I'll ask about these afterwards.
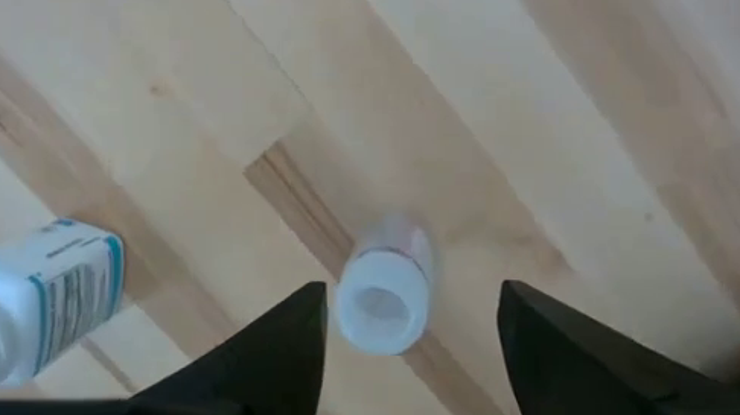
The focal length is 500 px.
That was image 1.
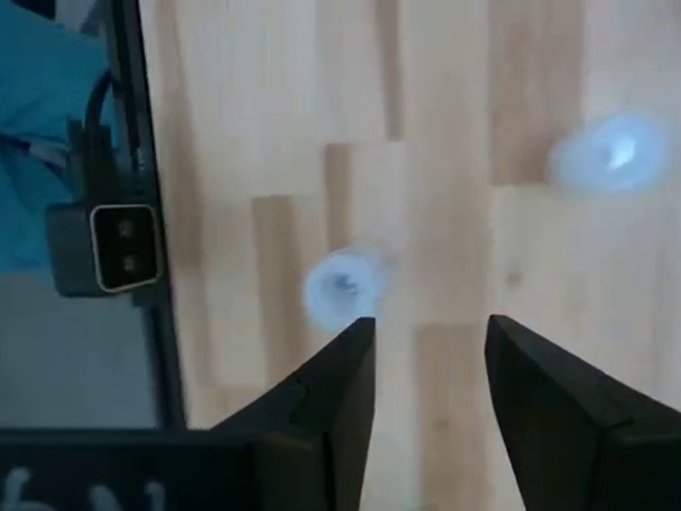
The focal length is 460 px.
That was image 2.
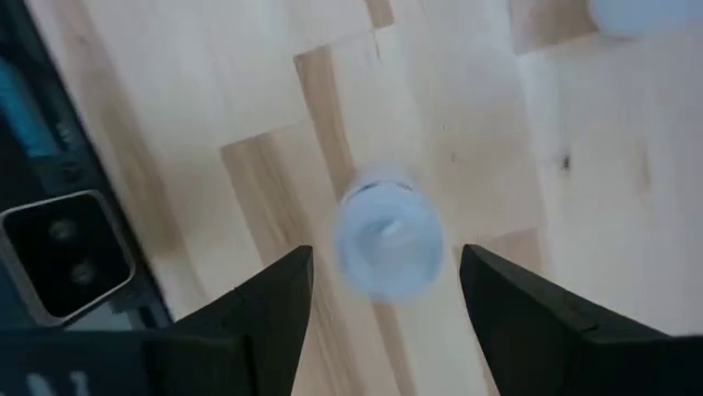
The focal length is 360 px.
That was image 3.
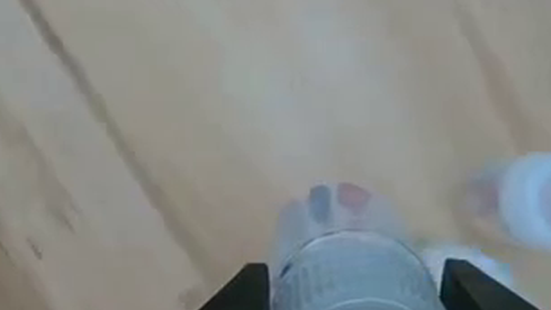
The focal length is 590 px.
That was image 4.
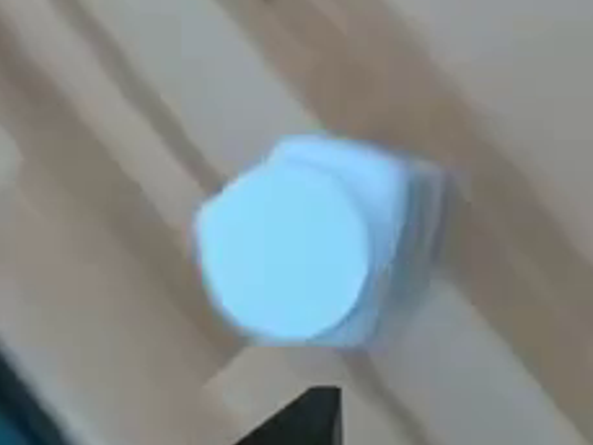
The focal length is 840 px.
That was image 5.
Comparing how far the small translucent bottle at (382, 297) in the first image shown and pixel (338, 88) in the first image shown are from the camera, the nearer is the small translucent bottle at (382, 297) in the first image shown.
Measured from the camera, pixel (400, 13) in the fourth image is 39.4cm away.
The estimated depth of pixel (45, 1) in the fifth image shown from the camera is 29.4cm.
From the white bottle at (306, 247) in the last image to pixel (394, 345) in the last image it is 9.0cm.
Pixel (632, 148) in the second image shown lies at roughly 19.6cm from the camera.
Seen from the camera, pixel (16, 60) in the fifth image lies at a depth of 30.0cm.
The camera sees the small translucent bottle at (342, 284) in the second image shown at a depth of 24.9cm.
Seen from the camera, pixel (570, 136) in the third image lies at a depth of 14.9cm.
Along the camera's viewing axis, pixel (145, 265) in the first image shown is 23.3cm out.
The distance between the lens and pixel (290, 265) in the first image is 22.3cm.
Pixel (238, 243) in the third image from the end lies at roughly 16.2cm from the camera.
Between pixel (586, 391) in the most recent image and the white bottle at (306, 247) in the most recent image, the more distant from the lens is pixel (586, 391) in the most recent image.
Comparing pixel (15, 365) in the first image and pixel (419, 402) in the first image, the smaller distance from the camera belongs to pixel (15, 365) in the first image.
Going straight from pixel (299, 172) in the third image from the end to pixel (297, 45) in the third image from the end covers 5.1cm.
